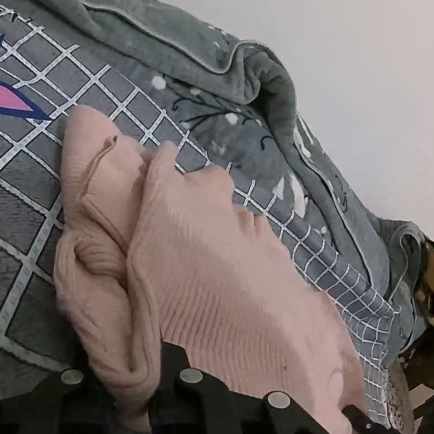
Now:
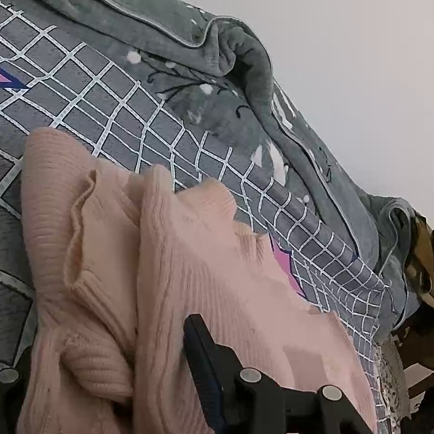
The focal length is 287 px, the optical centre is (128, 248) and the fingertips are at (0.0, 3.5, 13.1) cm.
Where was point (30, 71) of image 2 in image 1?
[51, 98]
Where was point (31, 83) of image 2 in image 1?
[54, 114]
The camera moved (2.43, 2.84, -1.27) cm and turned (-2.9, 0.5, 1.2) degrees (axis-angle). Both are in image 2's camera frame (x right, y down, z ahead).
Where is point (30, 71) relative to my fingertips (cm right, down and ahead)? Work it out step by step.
Same point in image 1: (51, 98)
Lens distortion: too large to triangulate
Depth ≈ 23.4 cm
Right of the camera ≈ -9.9 cm
Down from the camera ≈ -17.6 cm
Offset = (right, down, depth) - fingertips = (-9.9, -17.6, 23.4) - (0.0, 3.5, 13.1) = (-9.9, -21.1, 10.3) cm
Between the fingers? no
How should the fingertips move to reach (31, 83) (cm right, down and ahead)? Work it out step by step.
Same point in image 1: (54, 114)
Lens distortion: too large to triangulate
Depth ≈ 22.0 cm
Right of the camera ≈ -8.9 cm
Down from the camera ≈ -15.1 cm
Offset = (right, down, depth) - fingertips = (-8.9, -15.1, 22.0) - (0.0, 3.5, 13.1) = (-8.9, -18.6, 8.9) cm
Between the fingers? no
